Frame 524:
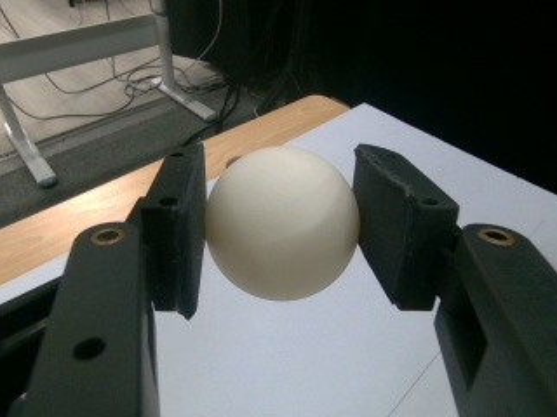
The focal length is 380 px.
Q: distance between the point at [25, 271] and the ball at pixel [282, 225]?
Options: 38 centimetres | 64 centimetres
38 centimetres

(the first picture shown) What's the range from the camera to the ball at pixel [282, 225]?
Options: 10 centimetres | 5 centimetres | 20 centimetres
10 centimetres

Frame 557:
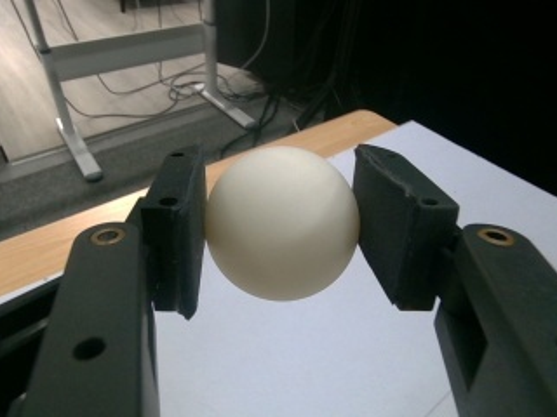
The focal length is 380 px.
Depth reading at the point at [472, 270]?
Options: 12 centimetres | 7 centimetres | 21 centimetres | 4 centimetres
7 centimetres

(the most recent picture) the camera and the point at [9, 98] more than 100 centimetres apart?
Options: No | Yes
Yes

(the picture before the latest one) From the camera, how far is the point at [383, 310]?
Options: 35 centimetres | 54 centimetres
35 centimetres

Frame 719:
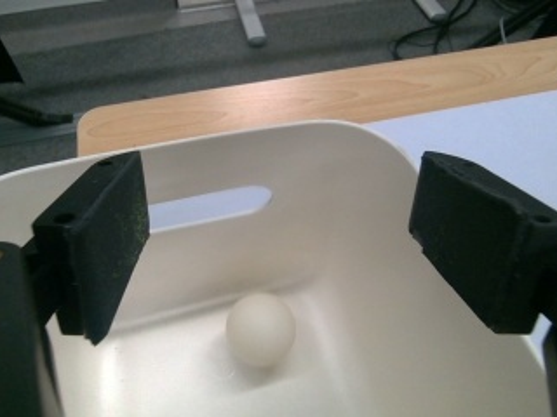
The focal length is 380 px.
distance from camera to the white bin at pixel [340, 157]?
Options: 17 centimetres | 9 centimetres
17 centimetres

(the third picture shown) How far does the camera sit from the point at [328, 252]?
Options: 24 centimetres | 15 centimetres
24 centimetres

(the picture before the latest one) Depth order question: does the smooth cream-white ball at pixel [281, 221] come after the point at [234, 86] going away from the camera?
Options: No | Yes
No

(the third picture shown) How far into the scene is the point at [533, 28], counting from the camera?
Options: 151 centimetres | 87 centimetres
151 centimetres

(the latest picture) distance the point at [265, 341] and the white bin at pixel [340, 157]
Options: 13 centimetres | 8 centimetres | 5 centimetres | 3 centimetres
13 centimetres

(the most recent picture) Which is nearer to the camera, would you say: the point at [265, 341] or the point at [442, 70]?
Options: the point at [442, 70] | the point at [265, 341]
the point at [265, 341]

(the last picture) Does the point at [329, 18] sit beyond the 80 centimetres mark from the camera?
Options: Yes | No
Yes

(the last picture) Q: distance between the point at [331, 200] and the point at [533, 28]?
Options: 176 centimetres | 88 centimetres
176 centimetres

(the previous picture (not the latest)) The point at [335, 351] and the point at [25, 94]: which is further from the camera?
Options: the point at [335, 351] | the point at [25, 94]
the point at [25, 94]

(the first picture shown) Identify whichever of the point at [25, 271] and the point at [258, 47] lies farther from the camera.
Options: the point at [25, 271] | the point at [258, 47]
the point at [258, 47]

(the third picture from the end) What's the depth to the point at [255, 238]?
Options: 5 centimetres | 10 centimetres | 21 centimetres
10 centimetres

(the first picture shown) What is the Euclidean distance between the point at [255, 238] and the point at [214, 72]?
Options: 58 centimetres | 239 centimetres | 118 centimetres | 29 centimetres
239 centimetres

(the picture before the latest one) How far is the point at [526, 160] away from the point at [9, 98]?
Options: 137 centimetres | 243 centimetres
243 centimetres

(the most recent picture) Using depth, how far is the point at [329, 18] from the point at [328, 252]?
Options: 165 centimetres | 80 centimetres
165 centimetres

